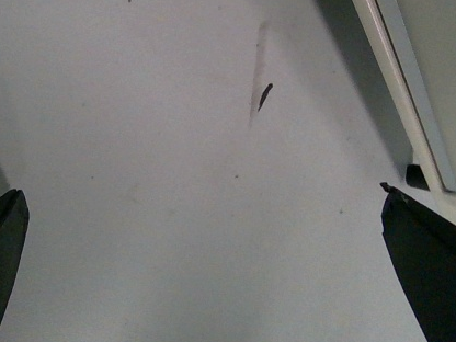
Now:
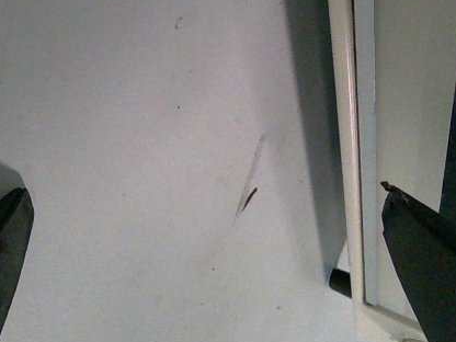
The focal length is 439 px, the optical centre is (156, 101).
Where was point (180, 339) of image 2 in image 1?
[215, 253]
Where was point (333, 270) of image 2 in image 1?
[408, 166]
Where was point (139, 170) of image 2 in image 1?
[98, 76]
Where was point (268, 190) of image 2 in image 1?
[288, 84]
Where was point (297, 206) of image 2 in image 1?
[337, 100]
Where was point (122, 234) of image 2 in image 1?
[98, 147]
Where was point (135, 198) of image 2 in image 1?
[103, 108]
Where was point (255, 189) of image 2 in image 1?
[270, 84]
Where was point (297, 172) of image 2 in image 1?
[325, 61]
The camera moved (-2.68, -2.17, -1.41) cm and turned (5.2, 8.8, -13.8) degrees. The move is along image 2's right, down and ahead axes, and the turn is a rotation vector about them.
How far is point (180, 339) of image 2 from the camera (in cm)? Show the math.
Same point in image 1: (215, 253)
Lens distortion: small
Corrected for the turn = (215, 253) rotated by (-5.2, -8.8, 13.8) degrees = (105, 300)
Parallax in x = 105 - 180 = -75 px
Pixels from centre = 105 - 156 = -51 px
Depth = (focal length * move right - pixels from centre * move ahead) / parallax = (439 * (-2.68) - (-51) * (-1.41)) / (-75) = (-1176.52 - 71.91) / (-75) = -1248.43 / (-75) = 16.6 cm
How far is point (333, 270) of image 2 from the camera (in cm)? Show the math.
Same point in image 1: (408, 166)
Lens distortion: small
Corrected for the turn = (408, 166) rotated by (-5.2, -8.8, 13.8) degrees = (304, 249)
Parallax in x = 304 - 333 = -29 px
Pixels from centre = 304 - 156 = 148 px
Depth = (focal length * move right - pixels from centre * move ahead) / parallax = (439 * (-2.68) - 148 * (-1.41)) / (-29) = (-1176.52 - (-208.68)) / (-29) = -967.84 / (-29) = 33.4 cm
